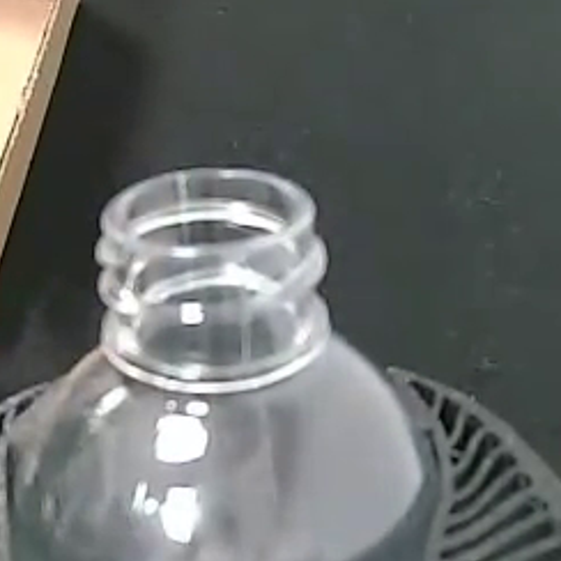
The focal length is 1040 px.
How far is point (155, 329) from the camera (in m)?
0.124
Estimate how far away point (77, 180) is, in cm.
30.5
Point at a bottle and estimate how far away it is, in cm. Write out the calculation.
Position in the image: (224, 481)
Opposite edges: (14, 478), (435, 478)
Span in pixels = 435 - 14 = 421 px
True span ~ 5.2 cm
Distance from the camera = focal length * true span / span in pixels = 1040 * 5.2 / 421 = 12.8 cm
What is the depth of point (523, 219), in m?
0.323
